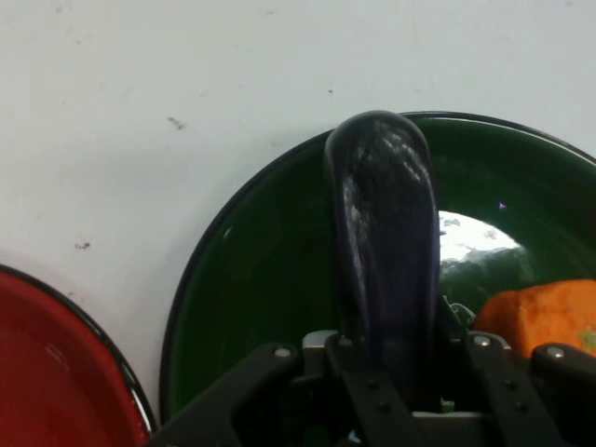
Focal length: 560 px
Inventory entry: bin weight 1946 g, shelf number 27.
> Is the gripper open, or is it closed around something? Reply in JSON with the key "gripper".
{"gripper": "closed"}
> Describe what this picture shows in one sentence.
A robot gripper holds a dark purple, eggplant-like object over a green dish with an orange item in it, with part of a red dish to the left on a white surface.
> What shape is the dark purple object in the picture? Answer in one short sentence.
It is elongated with a rounded end.
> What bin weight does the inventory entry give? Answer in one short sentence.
The bin weight is 1946 g.
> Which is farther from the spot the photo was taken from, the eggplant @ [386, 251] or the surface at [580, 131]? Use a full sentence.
Between the surface at [580, 131] and the eggplant @ [386, 251], the one that lies farther from the camera is the surface at [580, 131].
